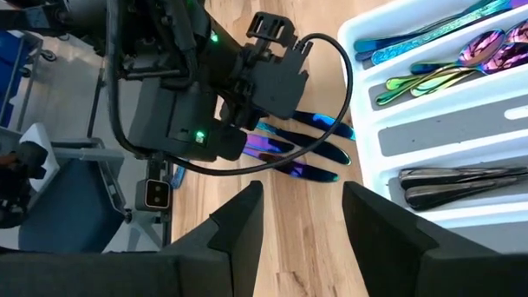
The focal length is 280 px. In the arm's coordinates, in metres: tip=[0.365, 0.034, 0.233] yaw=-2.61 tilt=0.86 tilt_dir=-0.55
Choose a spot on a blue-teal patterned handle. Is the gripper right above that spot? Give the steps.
Blue-teal patterned handle: at (498, 6)
Spot straight below the gripper: (392, 229)
Offset right in the picture ≈ 0.140 m
Offset up in the picture ≈ 0.212 m
Picture right, in the arm's axes = (cos(yaw), sin(yaw)) = (cos(-2.61), sin(-2.61)) = (-0.862, -0.507)
Picture up, in the arm's axes = (-sin(yaw), cos(yaw)) = (0.507, -0.862)
Move = offset right · picture right + offset up · picture up = 0.140 · (-0.862, -0.507) + 0.212 · (0.507, -0.862) = (-0.013, -0.254) m
Goal = tip + move = (0.365, 0.034) + (-0.013, -0.254) = (0.352, -0.220) m
Distance to move = √((-0.013)² + (-0.254)²) = 0.254 m
Lined up (within 0.02 m)? 0.254 ≥ 0.02, so no
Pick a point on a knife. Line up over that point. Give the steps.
Knife: at (328, 150)
Spot straight below the gripper: (392, 229)
Offset right in the picture ≈ -0.063 m
Offset up in the picture ≈ 0.100 m
Picture right, in the arm's axes = (cos(yaw), sin(yaw)) = (cos(-2.61), sin(-2.61)) = (-0.862, -0.507)
Picture up, in the arm's axes = (-sin(yaw), cos(yaw)) = (0.507, -0.862)
Move = offset right · picture right + offset up · picture up = -0.063 · (-0.862, -0.507) + 0.100 · (0.507, -0.862) = (0.105, -0.054) m
Goal = tip + move = (0.365, 0.034) + (0.105, -0.054) = (0.470, -0.020) m
Distance to move = √(0.105² + (-0.054)²) = 0.118 m
Lined up before moving (within 0.02 m)? 0.118 ≥ 0.02, so no
